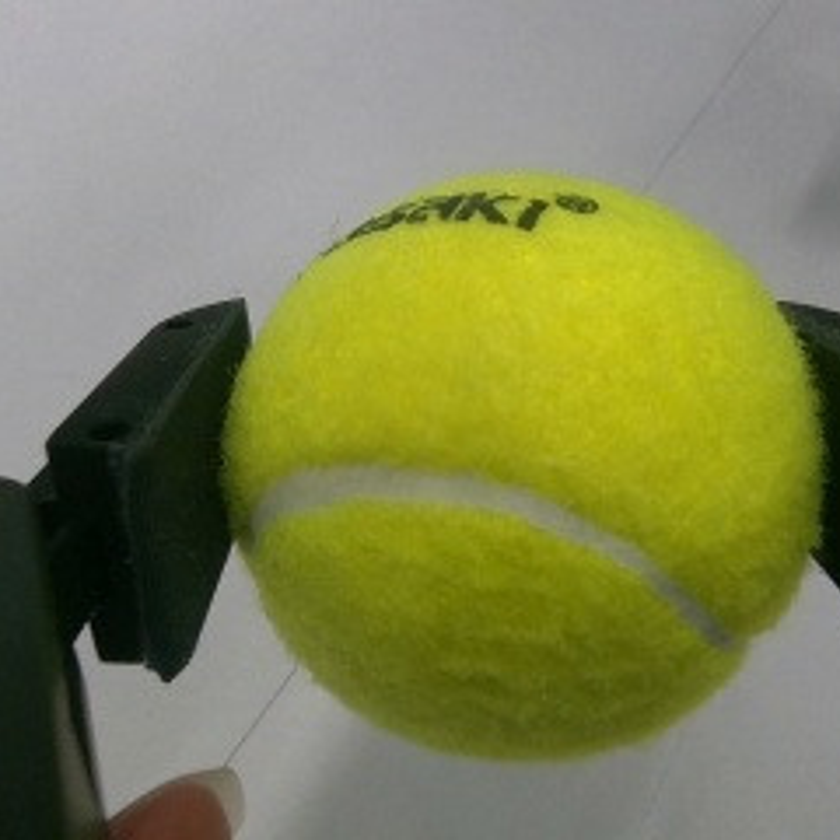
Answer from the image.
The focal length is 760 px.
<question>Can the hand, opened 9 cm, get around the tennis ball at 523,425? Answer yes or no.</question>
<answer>yes</answer>
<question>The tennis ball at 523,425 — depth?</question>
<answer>Around 2.8 in.</answer>
